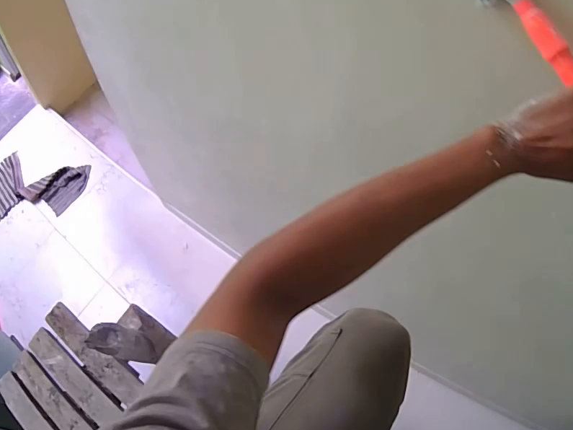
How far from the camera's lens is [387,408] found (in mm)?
453

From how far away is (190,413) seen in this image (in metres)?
0.238

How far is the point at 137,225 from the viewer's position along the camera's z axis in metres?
2.130

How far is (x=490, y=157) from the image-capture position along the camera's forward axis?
1.194 feet

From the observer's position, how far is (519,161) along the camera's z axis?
1.190 feet

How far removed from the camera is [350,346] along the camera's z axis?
1.470 ft

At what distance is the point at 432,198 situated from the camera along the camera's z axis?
1.212 ft

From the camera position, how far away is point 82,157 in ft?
8.011

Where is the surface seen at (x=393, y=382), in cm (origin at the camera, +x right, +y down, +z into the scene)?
(11.3, 18.8, 45.9)

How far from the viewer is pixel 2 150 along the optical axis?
8.411 ft

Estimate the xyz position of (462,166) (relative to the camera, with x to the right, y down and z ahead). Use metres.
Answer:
(0.153, -0.042, 0.365)
